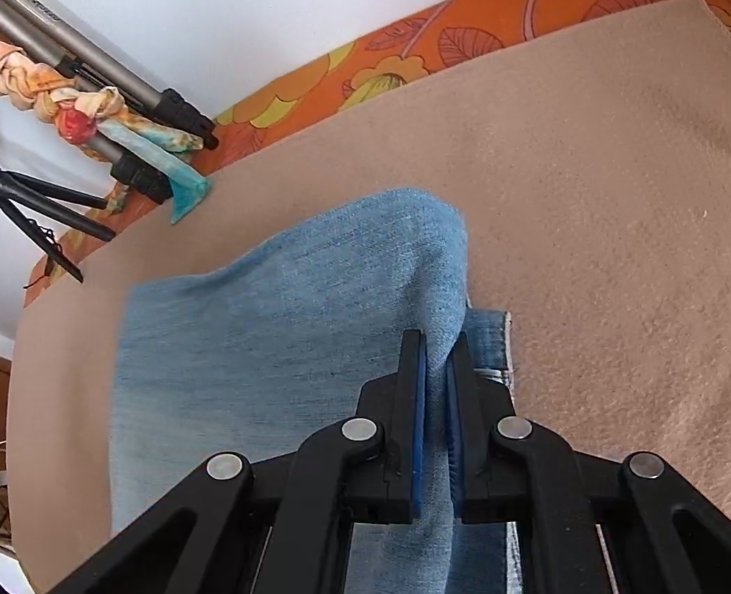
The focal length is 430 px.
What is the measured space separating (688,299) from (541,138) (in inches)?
4.13

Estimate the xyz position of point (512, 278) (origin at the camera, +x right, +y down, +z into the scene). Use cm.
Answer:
(6.2, -0.7, 17.6)

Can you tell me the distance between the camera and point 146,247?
0.361 meters

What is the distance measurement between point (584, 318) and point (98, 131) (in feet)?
1.168

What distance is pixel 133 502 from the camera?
0.703 ft

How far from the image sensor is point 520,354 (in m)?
0.164

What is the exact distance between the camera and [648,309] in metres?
0.139

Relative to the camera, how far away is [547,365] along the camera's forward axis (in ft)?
0.513

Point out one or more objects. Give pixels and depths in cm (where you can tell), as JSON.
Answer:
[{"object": "beige blanket", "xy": [668, 226], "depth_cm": 14.3}, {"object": "tripod", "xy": [74, 52]}, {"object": "pants", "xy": [284, 339], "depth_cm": 15.9}]

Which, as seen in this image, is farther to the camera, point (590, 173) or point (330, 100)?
point (330, 100)

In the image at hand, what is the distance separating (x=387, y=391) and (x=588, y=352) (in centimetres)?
9.9

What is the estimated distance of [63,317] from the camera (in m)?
0.466

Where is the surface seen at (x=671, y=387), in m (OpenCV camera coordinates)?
(0.108, 0.037, 0.126)

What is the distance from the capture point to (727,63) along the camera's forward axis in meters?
0.135

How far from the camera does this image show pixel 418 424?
80 millimetres

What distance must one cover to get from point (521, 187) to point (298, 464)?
163 millimetres

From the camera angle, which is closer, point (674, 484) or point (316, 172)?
point (674, 484)

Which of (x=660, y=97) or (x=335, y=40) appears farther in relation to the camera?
(x=335, y=40)
